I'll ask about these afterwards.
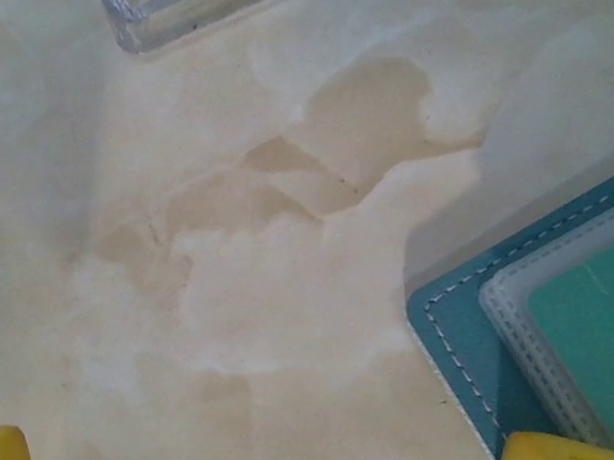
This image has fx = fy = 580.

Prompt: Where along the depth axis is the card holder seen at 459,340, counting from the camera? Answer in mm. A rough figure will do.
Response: ~101 millimetres

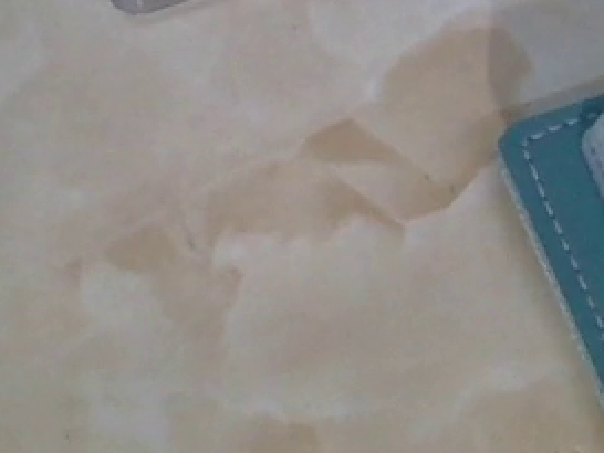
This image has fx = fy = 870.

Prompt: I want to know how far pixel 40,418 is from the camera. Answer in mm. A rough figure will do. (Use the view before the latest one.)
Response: ~107 millimetres

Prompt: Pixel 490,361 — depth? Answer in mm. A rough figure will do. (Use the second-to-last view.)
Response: ~100 millimetres

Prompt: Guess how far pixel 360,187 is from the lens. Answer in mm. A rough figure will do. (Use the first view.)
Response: ~115 millimetres

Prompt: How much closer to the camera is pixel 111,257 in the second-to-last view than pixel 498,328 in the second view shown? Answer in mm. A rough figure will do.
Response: 21 millimetres

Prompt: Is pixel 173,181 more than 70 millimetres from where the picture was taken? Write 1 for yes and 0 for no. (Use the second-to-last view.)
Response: 1

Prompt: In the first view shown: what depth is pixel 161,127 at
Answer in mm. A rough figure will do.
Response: ~122 millimetres

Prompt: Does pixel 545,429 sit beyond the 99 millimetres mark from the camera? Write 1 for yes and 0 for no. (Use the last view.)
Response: 1

